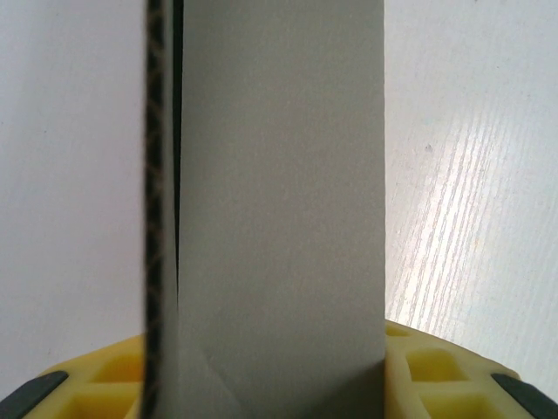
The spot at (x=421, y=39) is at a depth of 0.17 m.
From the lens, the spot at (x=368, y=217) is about 0.07 m away.
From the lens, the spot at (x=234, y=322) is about 0.07 m away.
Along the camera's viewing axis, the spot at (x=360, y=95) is 0.07 m out.
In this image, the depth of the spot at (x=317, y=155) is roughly 0.07 m.
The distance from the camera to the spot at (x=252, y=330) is 0.07 m.
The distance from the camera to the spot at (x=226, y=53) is 0.07 m.
